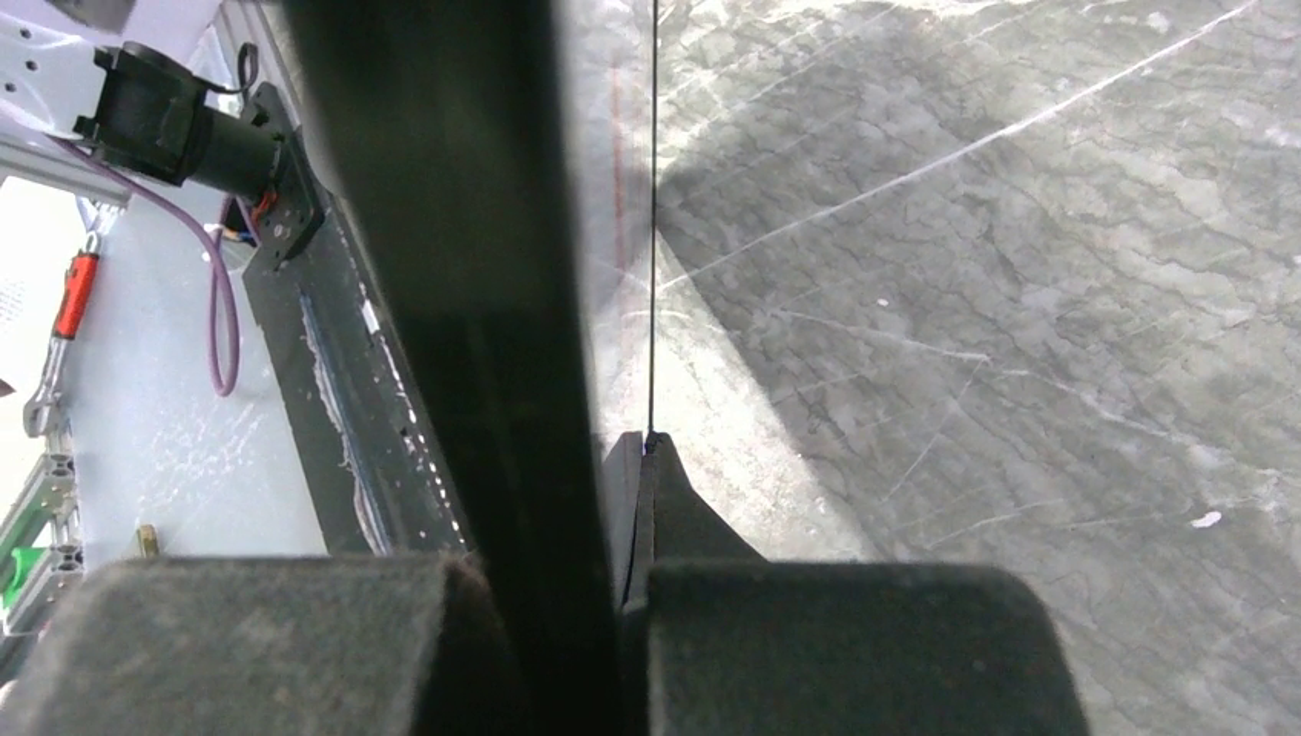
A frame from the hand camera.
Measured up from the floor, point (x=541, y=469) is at 23.5 centimetres.
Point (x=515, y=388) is 23.9 centimetres above the floor.
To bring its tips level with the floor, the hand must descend 15.1 centimetres.
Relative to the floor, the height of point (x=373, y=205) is 25.1 centimetres.
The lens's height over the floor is 27.4 centimetres.
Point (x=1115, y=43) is 0.0 centimetres above the floor.
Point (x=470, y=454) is 23.9 centimetres above the floor.
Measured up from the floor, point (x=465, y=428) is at 24.0 centimetres.
